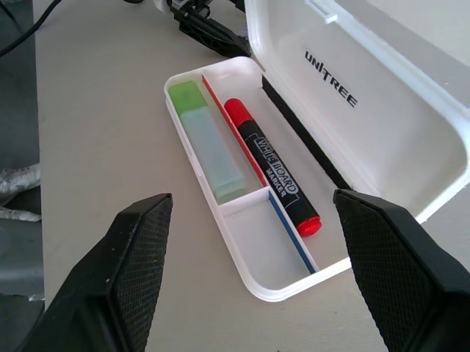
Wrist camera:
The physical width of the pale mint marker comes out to 0.9 inches.
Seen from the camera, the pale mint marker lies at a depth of 7.9 inches.
